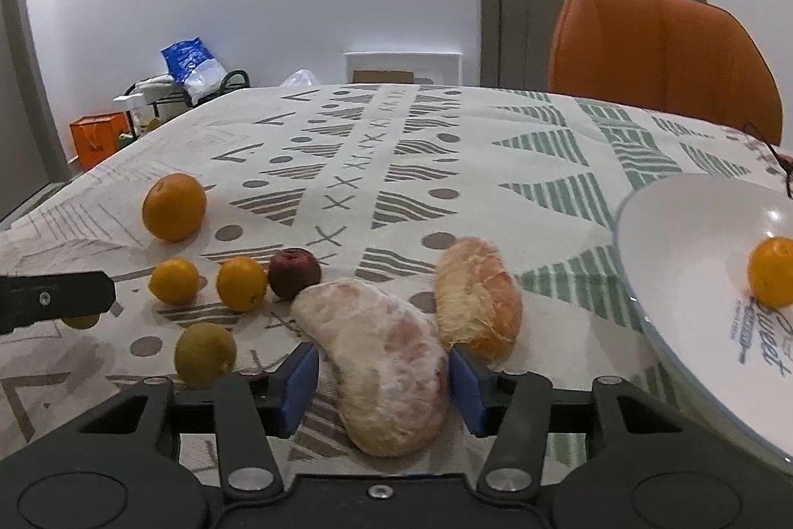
For my lab report, what is the width of the peeled pomelo segment near (387, 366)? Tell me briefly.
I'd estimate 3.4 cm.
Please tell me whether the peeled pomelo segment near (387, 366) or the white plate near (692, 283) is farther from the camera. Tell me briefly.
Farther: the white plate
The dark red fruit near (294, 273) and the orange chair near (663, 54): which of them is farther from the lens? Tell me briefly.
The orange chair is farther.
Roughly how far is the peeled pomelo segment near (387, 366) from the dark red fruit near (294, 273) in the actual scene? Tell me briefly.
Straight line: 9.0 cm.
